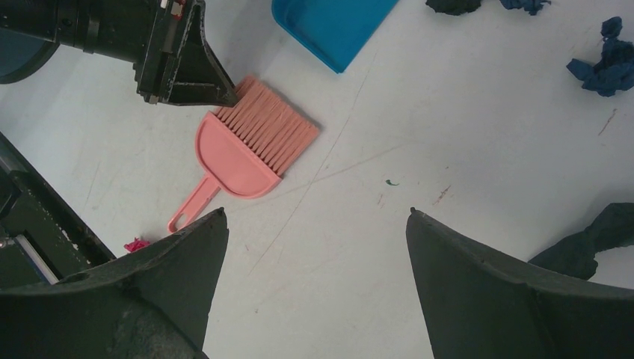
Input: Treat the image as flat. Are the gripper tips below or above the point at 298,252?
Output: above
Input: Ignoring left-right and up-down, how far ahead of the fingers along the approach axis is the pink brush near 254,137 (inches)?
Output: 6.9in
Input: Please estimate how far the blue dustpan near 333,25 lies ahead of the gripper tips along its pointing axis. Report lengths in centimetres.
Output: 26.3cm
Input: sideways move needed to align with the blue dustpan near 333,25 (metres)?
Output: 0.017m right
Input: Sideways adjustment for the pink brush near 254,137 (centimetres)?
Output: 6.9cm left
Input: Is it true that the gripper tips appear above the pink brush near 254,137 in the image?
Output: no
